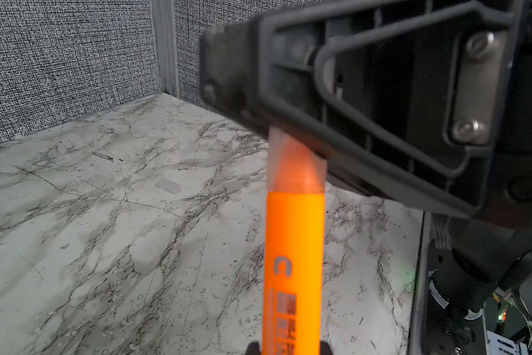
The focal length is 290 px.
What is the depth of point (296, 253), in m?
0.07
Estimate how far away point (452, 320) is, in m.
0.36
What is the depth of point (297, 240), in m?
0.07
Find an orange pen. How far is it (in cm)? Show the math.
Pixel: (293, 282)
Edges: (263, 288), (322, 290)
Apparent span = √((322 - 263)² + (290 - 288)²) = 59 px
True span ≈ 1.5 cm
Distance = focal length × true span / apparent span = 290 × 1.5 / 59 = 7.4 cm
